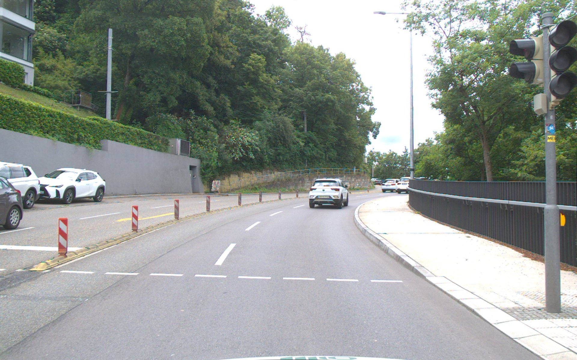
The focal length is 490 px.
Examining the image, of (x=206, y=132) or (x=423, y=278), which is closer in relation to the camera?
(x=423, y=278)

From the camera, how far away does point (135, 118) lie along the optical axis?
45624 millimetres

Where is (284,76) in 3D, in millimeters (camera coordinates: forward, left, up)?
(59857, 1080, 11831)

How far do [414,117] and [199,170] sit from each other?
67.4 feet

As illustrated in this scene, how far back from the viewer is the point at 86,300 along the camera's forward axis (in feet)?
19.8

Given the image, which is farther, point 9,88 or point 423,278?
point 9,88

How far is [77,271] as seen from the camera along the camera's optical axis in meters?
7.79

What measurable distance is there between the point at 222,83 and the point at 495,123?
34.7 m

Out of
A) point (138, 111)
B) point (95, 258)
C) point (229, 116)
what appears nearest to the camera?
point (95, 258)

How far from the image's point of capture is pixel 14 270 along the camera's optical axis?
7.78 metres

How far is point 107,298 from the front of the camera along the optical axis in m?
6.13

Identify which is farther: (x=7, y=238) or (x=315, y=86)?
(x=315, y=86)

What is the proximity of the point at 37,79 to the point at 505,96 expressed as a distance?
38.7 meters

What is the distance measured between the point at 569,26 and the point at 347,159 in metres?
61.8

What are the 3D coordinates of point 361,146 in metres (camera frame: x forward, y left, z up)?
(72.99, -10.26, 4.34)

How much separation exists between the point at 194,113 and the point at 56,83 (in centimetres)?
1181

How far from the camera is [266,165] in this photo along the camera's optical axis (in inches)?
2017

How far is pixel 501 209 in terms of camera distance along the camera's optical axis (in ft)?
37.0

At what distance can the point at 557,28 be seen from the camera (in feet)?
18.8

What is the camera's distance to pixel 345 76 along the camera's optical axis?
65.1 m

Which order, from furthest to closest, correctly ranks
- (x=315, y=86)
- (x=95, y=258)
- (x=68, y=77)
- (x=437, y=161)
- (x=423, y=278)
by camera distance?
1. (x=315, y=86)
2. (x=68, y=77)
3. (x=437, y=161)
4. (x=95, y=258)
5. (x=423, y=278)

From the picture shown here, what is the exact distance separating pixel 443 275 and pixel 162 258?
16.8 ft

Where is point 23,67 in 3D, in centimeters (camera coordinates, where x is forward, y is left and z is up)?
(3749, 2083, 813)
